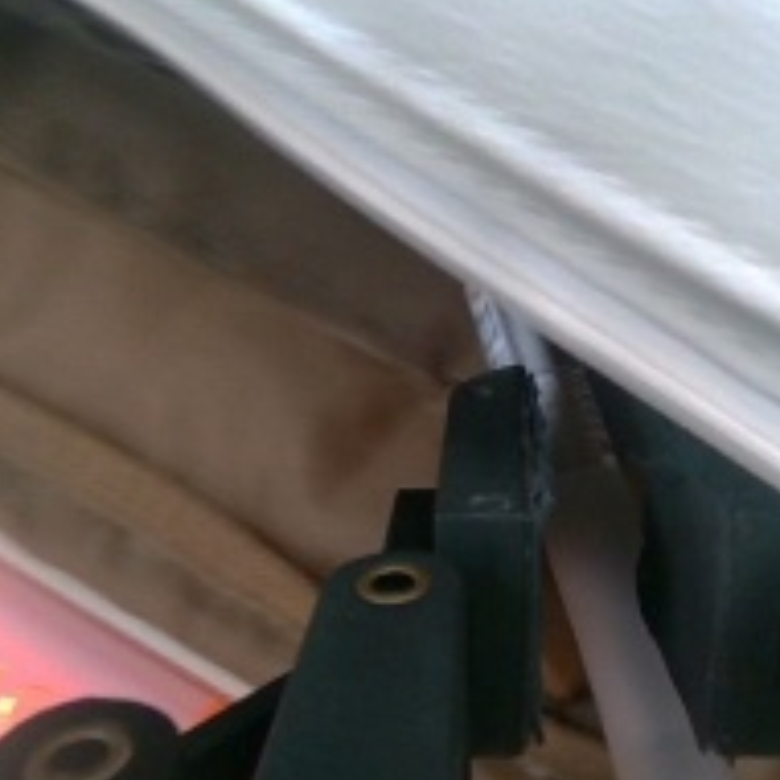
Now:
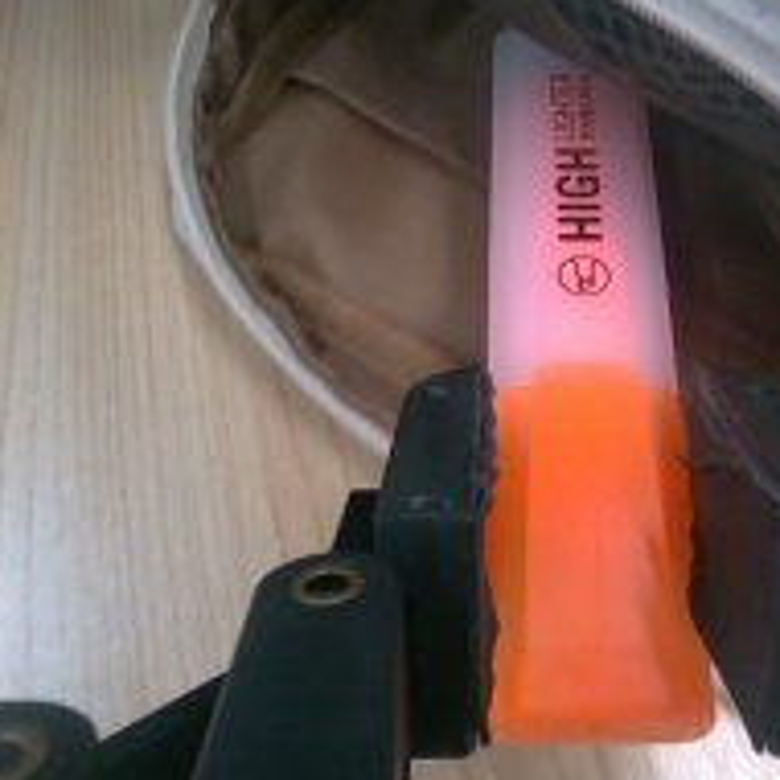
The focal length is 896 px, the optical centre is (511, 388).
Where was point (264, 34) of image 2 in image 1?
out of view
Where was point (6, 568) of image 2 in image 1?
out of view
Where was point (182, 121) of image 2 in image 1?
out of view
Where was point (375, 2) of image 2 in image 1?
out of view
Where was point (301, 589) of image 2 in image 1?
on the gripper
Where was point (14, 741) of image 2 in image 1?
on the gripper
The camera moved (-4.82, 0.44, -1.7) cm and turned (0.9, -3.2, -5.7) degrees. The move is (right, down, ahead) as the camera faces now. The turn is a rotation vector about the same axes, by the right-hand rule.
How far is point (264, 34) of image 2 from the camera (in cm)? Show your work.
Match in image 1: out of view, so can't triangulate
Estimated depth ≈ 16.2 cm
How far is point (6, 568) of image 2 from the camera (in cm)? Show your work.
Match in image 1: out of view, so can't triangulate
Estimated depth ≈ 13.9 cm
